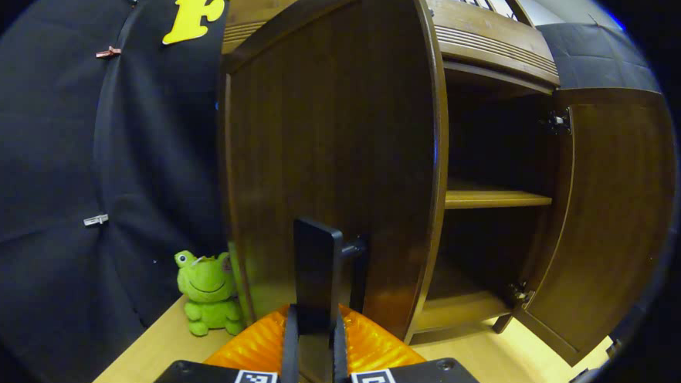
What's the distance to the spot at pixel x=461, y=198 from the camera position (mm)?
320
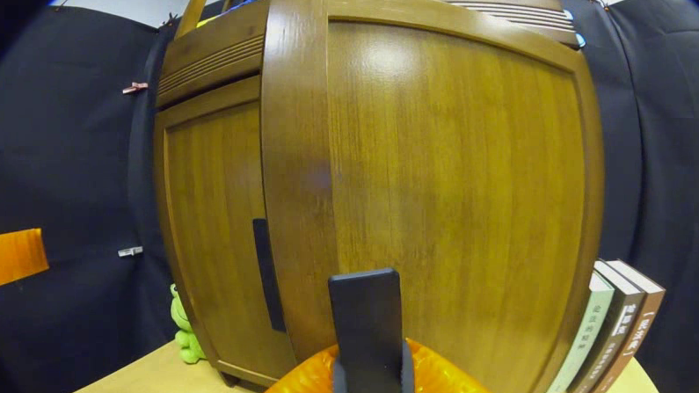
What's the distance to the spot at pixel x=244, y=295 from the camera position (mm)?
328
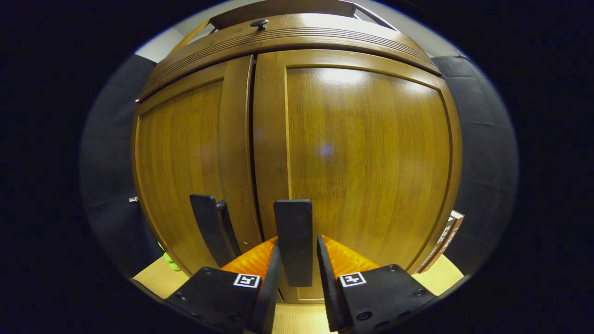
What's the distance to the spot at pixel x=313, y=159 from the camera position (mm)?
133
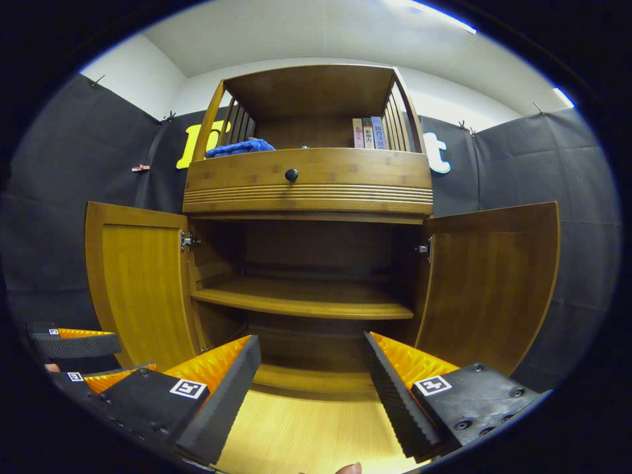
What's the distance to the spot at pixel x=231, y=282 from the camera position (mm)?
597
